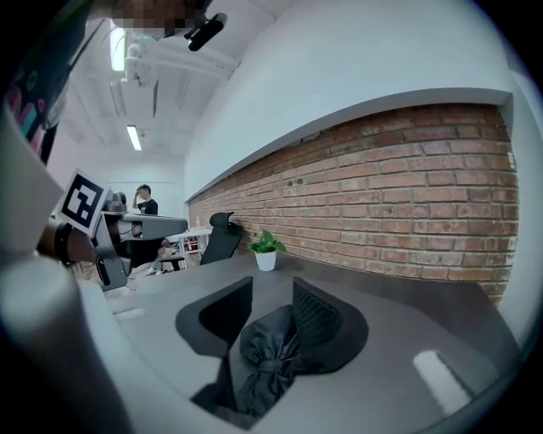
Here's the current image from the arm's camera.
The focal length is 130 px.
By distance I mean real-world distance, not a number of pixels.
Distance from pixel column 240, row 219 to pixel column 327, row 252? A rough figure will do. Use a full sentence.

The distance separating pixel column 327, row 252 and pixel column 240, row 219 is roughly 0.84 m.

Which lies at the greater depth: pixel column 367, row 277 or pixel column 253, row 197? Use a full sentence.

When pixel column 367, row 277 and pixel column 253, row 197 are compared by camera distance, the farther is pixel column 253, row 197.

does pixel column 358, row 270 exceed 0.98 m in distance from the camera
Return a boolean.

false

quick check: pixel column 221, row 203 or pixel column 240, row 219 closer to cam? Use a full sentence.

From the camera's viewpoint, the closer of pixel column 221, row 203 and pixel column 240, row 219 is pixel column 240, row 219.

Who's closer to the camera, pixel column 327, row 252 or pixel column 203, row 189? Use a full sentence.

In the comparison between pixel column 327, row 252 and pixel column 203, row 189, the closer to the camera is pixel column 327, row 252.

Can you estimate how far pixel column 253, row 197 is from pixel column 203, row 189? A rough figure will do. Use a full sentence.

Measured point to point, pixel column 203, row 189 and pixel column 253, row 197 are 1.30 m apart.

